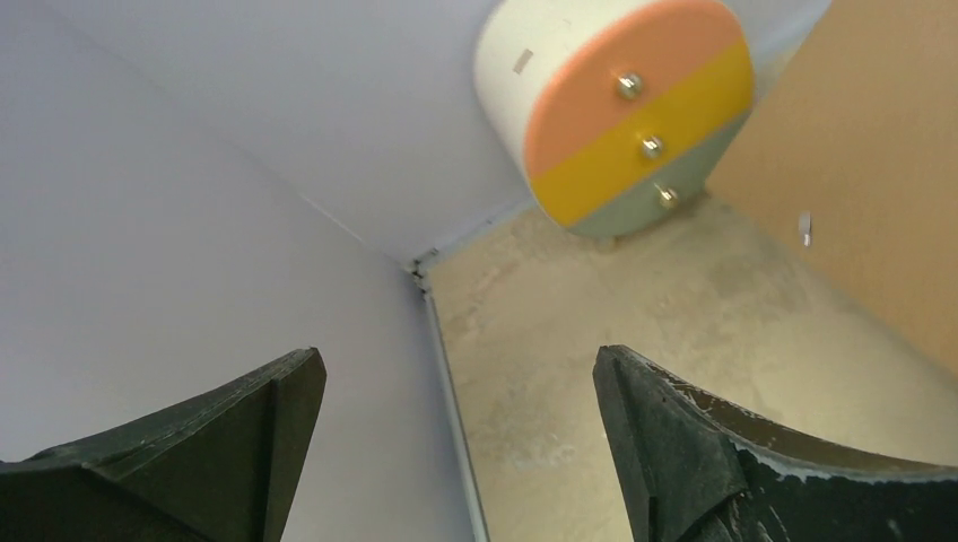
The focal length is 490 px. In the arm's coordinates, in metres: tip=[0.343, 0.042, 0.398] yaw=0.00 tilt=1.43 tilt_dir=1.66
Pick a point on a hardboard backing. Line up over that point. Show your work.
Hardboard backing: pixel (843, 151)
Spot straight below the gripper: (697, 507)
Gap right in the picture ≈ 0.165 m
Gap up in the picture ≈ 0.176 m
Picture right, in the arm's axes = (cos(yaw), sin(yaw)) = (cos(0.00), sin(0.00)) = (1.000, 0.000)
Picture up, in the arm's axes = (-sin(yaw), cos(yaw)) = (0.000, 1.000)
Move = gap right × picture right + gap up × picture up = 0.165 × (1.000, 0.000) + 0.176 × (0.000, 1.000) = (0.165, 0.176) m
Target = tip + move = (0.343, 0.042) + (0.165, 0.176) = (0.508, 0.218) m
Distance to move = √(0.165² + 0.176²) = 0.241 m
Lined up already (within 0.02 m)? 0.241 ≥ 0.02, so no
